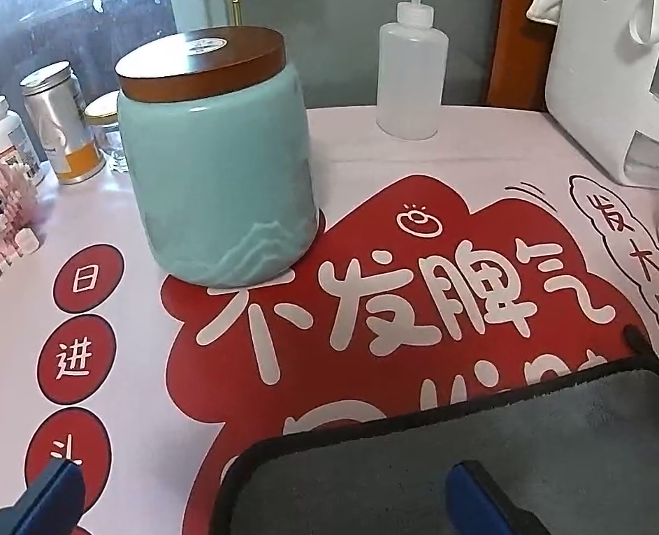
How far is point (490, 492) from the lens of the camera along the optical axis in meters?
0.090

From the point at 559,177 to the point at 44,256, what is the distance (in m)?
0.462

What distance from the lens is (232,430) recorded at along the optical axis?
0.651 feet

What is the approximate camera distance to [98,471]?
17.6 centimetres

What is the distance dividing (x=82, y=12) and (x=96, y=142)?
0.149 m

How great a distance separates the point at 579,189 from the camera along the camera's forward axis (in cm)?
36.7

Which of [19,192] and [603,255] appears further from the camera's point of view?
[603,255]

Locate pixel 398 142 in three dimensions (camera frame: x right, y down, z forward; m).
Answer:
(0.067, -0.119, 0.393)

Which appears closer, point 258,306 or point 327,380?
point 327,380

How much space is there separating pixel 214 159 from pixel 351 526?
0.178 meters

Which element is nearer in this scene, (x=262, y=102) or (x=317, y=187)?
(x=262, y=102)

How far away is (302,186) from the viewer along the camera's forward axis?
24.5 cm

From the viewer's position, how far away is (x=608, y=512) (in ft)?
0.524

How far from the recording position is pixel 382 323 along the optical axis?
248 mm

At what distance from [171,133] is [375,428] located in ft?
0.552

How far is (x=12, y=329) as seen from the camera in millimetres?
235

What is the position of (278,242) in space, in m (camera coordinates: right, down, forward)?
(-0.028, -0.014, 0.239)

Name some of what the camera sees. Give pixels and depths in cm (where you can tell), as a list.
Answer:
- squeeze bottle (410, 71): 35.2 cm
- white appliance (648, 43)
- teal jar (221, 162): 19.8 cm
